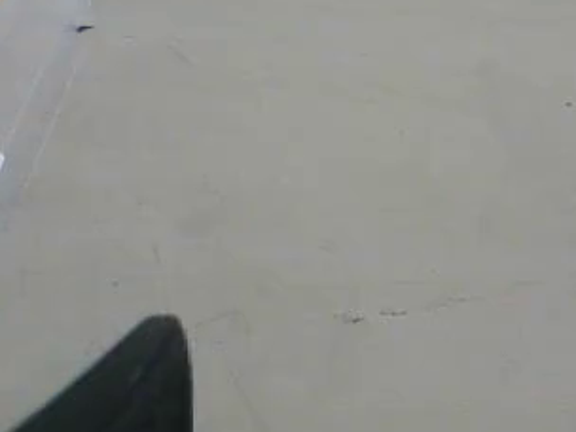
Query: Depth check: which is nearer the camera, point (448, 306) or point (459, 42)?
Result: Point (448, 306)
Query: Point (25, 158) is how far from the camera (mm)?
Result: 406 mm
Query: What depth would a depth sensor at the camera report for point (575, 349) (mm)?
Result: 337 mm
